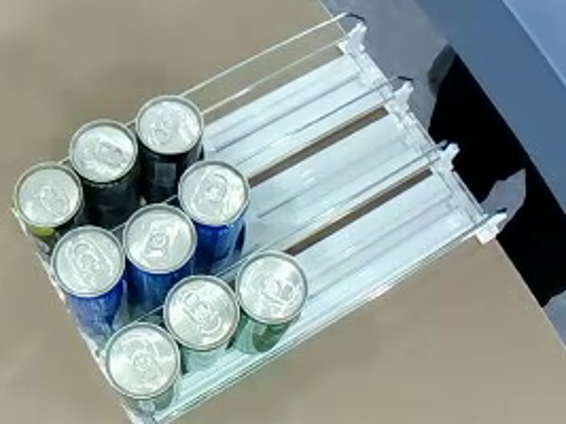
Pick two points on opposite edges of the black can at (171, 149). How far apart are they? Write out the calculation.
Actual size ≈ 4.7 cm
Edges: (140, 149), (202, 149)
Size in pixels = 202 - 140 = 62 px
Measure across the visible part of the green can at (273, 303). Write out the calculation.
Actual size ≈ 4.4 cm
Edges: (239, 302), (303, 304)
Size in pixels = sqrt((303 - 239)^2 + (304 - 302)^2) = 64 px
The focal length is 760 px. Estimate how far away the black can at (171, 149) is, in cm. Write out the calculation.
Distance = focal length * actual size / size in pixels = 760 * 4.7 / 62 = 57.6 cm
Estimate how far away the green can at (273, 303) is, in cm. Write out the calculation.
Distance = focal length * actual size / size in pixels = 760 * 4.4 / 64 = 52.3 cm
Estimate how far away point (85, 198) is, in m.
0.593
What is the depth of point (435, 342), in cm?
65.8
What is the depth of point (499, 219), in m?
0.680
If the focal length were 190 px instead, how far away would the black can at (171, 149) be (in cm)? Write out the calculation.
Distance = focal length * actual size / size in pixels = 190 * 4.7 / 62 = 14.4 cm
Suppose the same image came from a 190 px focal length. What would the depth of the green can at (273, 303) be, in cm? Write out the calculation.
Distance = focal length * actual size / size in pixels = 190 * 4.4 / 64 = 13.1 cm
